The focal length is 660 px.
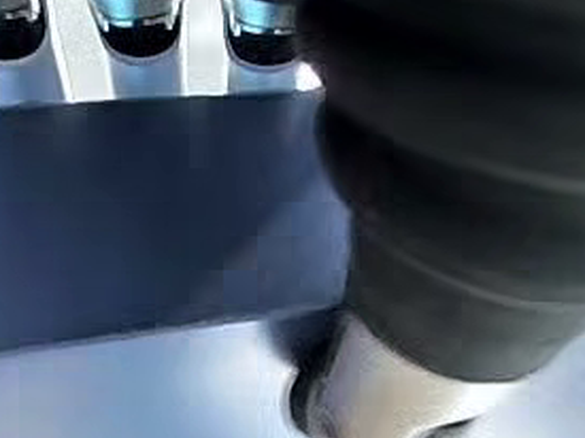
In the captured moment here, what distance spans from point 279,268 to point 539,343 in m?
0.039

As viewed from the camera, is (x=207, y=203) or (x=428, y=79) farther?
(x=207, y=203)

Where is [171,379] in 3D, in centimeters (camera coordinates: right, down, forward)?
(-2.0, 2.6, 10.5)

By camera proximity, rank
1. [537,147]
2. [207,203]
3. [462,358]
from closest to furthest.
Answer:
[537,147] → [462,358] → [207,203]

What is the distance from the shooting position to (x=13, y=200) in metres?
0.100

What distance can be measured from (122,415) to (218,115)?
5.5 centimetres

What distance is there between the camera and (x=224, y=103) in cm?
12.3

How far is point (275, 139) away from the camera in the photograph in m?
0.119

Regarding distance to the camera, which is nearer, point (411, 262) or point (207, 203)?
point (411, 262)

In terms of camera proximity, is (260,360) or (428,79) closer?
(428,79)

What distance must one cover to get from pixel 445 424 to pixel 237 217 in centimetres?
4.5

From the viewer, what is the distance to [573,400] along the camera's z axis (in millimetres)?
170

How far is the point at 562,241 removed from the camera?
71mm

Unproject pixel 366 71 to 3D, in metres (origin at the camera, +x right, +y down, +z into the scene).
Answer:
(0.007, -0.014, 0.071)

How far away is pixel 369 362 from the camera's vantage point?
0.094m

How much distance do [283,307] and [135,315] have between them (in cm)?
2.3

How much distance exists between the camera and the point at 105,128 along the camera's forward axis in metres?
0.113

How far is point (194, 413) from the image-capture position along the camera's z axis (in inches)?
4.61

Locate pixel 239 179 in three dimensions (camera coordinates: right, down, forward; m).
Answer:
(-0.009, -0.006, 0.113)

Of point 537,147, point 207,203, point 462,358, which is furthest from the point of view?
point 207,203

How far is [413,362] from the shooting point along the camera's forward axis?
0.089 metres

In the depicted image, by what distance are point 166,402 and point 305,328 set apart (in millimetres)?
29
